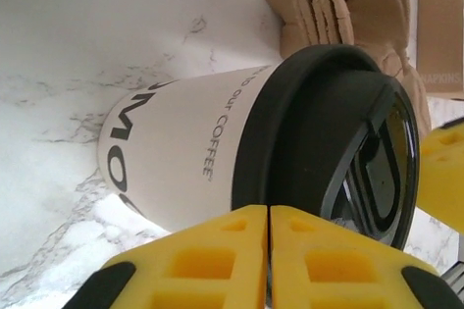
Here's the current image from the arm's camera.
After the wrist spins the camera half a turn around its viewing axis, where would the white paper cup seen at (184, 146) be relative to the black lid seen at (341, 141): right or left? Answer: right
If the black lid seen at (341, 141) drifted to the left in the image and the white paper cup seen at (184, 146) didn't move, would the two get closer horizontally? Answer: yes
